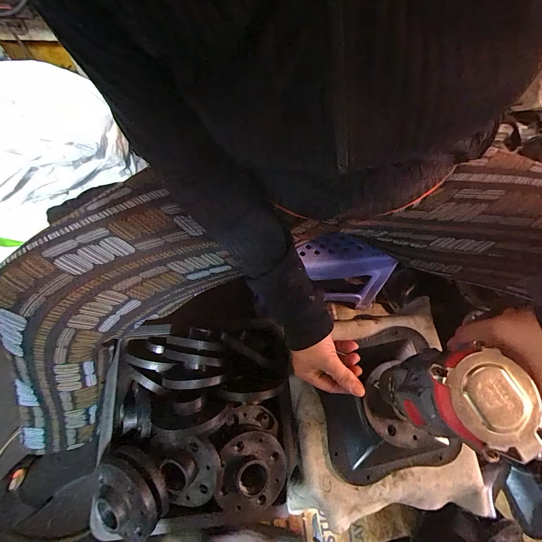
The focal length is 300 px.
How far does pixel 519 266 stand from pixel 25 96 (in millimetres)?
1079

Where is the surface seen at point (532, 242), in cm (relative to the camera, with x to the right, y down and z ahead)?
(32.5, -3.6, 37.3)

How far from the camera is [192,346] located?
41.6 cm

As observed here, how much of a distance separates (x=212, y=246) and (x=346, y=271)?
0.263 meters

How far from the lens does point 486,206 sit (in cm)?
39.4

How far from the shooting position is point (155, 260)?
356 millimetres

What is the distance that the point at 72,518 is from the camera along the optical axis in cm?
60.0

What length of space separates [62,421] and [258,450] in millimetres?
285

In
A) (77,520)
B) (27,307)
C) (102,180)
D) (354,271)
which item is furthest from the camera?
(102,180)

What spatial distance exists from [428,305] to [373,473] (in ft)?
0.900

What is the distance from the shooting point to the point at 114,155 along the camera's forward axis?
2.298ft

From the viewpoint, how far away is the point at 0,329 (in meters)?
0.321

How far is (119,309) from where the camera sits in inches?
13.95

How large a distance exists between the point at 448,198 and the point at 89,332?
48.6 cm

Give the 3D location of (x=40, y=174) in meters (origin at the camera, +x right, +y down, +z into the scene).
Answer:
(-0.465, -0.195, 0.606)

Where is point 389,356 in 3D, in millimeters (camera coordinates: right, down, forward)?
(178, 129, 453)

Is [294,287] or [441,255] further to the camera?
[441,255]

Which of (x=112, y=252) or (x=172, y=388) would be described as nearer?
(x=112, y=252)

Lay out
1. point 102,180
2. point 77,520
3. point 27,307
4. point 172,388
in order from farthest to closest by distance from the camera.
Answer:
point 102,180
point 77,520
point 172,388
point 27,307

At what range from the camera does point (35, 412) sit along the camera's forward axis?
41.3 centimetres

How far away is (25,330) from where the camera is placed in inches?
12.44

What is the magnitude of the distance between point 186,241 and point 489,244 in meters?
0.395

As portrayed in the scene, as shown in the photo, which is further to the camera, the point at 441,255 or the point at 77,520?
the point at 77,520
